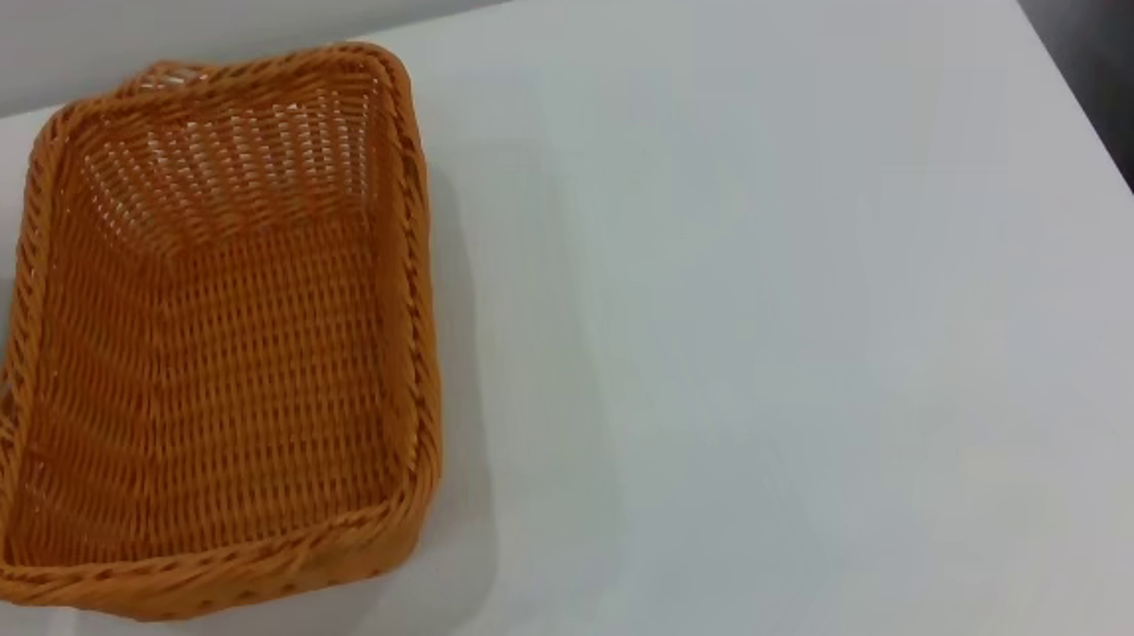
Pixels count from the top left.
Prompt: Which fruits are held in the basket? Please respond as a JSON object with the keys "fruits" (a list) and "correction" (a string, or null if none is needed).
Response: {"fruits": [], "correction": "The basket does not hold any fruit; it is empty."}

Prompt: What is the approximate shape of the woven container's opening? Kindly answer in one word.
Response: Rectangular

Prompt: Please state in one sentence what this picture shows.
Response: The picture shows an empty, orange-brown woven basket resting on the left side of a plain white surface.

Prompt: Tell me the width of the brown basket at 216,336 in the real world. In centimetres, please.
Response: 18.8 cm

